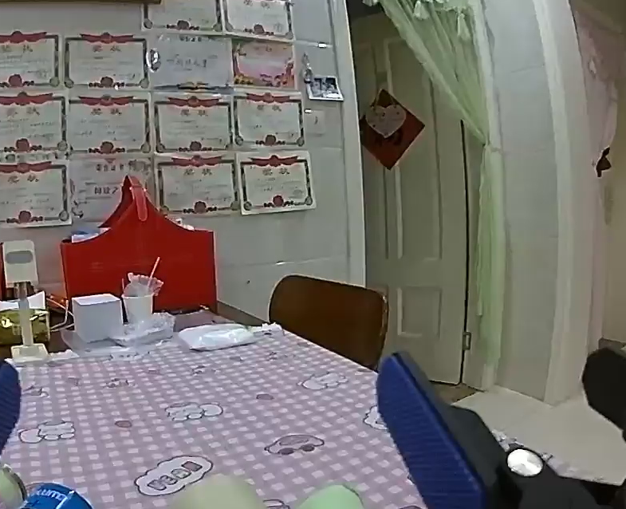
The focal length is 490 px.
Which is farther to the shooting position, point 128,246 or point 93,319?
point 128,246

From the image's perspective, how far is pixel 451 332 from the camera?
2.517 m

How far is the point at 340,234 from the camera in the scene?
1815 millimetres

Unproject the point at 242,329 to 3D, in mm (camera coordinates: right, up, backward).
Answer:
(-139, -153, -984)

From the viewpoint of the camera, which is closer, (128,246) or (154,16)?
(128,246)

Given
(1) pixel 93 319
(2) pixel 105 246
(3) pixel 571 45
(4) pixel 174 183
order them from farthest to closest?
(3) pixel 571 45, (4) pixel 174 183, (2) pixel 105 246, (1) pixel 93 319

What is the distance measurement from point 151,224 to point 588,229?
79.15 inches

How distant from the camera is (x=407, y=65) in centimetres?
244.4

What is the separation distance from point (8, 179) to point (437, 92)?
2032 millimetres

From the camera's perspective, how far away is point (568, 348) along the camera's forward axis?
7.022ft

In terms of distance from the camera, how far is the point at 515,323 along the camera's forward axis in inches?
92.37

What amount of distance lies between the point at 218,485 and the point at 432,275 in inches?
90.78

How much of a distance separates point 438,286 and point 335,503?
2265 millimetres

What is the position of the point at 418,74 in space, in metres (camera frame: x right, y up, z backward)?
(0.586, 0.918, -2.430)

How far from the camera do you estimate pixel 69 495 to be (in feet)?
1.074

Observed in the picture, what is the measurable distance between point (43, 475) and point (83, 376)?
0.334 m

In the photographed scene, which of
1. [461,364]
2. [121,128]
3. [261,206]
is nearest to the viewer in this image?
[121,128]

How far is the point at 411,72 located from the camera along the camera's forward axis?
96.28 inches

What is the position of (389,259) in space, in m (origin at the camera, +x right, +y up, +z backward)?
(0.419, -0.030, -2.657)

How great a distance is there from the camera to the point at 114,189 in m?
1.376

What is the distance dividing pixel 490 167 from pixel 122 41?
1734mm

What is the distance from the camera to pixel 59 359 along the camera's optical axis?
33.19 inches

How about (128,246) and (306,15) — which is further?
(306,15)
